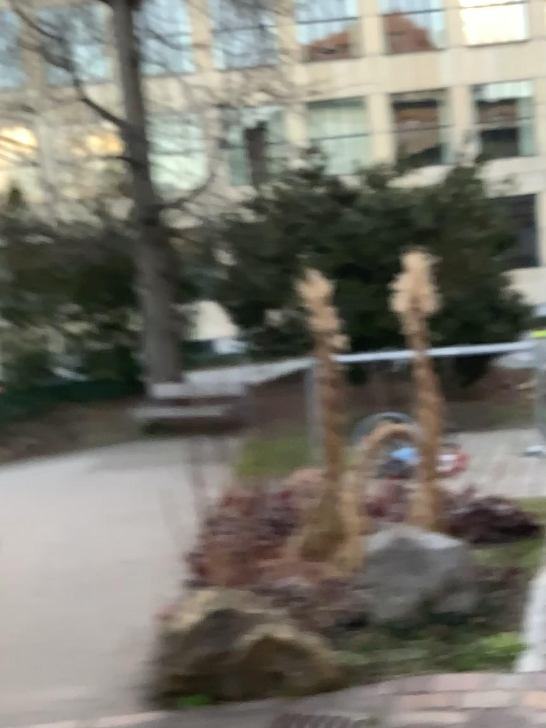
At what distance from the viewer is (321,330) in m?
4.92

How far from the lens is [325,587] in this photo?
4.90 m

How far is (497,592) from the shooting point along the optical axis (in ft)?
15.5

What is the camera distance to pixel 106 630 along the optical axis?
16.1 feet

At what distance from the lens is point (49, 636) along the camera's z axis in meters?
4.88

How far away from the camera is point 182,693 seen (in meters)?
4.20
